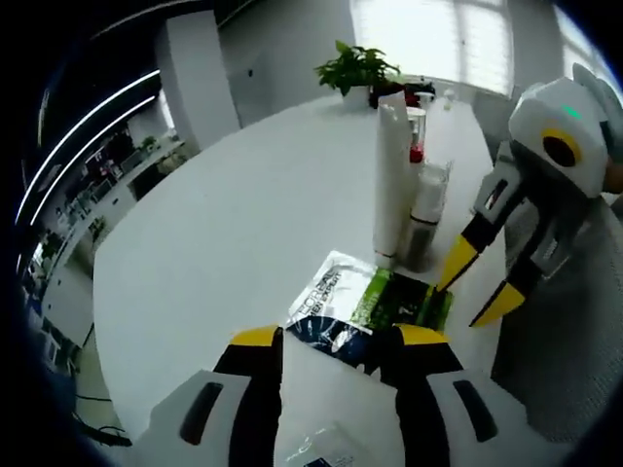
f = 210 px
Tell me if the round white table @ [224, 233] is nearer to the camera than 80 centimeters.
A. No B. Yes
B.
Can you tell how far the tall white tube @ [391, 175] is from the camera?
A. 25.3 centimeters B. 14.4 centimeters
B.
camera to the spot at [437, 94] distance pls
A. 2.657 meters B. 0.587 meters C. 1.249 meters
C.
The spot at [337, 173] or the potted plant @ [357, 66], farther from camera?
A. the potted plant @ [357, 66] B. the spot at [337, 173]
A.
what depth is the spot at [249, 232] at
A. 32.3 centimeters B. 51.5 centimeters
A.
